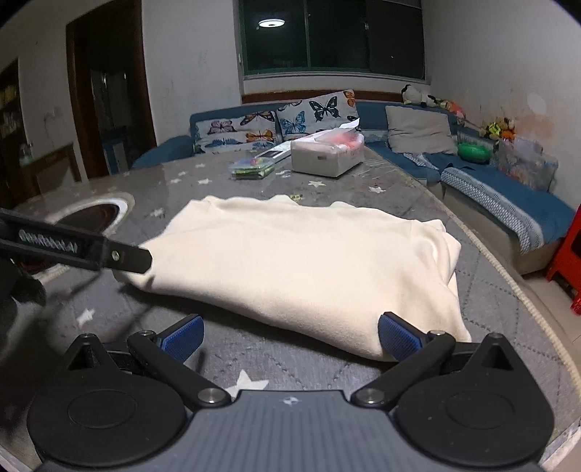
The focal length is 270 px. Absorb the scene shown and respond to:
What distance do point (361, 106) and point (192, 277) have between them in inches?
83.07

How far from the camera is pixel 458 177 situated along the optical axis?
1302 mm

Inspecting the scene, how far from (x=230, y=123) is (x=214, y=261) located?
1.862 meters

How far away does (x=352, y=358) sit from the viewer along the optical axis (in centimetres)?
14.7

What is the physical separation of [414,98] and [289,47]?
53.14 inches

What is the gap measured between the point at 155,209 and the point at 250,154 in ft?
0.940

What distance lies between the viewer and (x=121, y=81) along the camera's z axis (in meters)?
2.773

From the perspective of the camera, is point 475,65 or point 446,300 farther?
point 475,65

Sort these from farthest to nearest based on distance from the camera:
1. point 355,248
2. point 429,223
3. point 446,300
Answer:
1. point 429,223
2. point 355,248
3. point 446,300

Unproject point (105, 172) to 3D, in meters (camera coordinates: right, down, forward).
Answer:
(-1.919, -0.814, 2.244)

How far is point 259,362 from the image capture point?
148mm

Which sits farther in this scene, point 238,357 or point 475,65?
point 475,65

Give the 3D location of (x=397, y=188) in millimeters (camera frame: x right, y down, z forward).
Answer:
(154, -89, 357)

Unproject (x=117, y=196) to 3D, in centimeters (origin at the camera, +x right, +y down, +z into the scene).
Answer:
(-33.2, -10.5, 43.7)

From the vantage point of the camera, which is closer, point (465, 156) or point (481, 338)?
point (481, 338)

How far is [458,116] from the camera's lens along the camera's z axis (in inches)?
73.18

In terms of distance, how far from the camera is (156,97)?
5.753ft

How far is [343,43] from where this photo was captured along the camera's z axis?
2.170 metres

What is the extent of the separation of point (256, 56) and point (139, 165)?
1.807 m

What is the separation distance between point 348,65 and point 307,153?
2691mm

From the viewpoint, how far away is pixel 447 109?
189.2 cm

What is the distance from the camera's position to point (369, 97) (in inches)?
81.82

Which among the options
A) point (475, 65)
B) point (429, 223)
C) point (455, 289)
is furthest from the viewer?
point (475, 65)
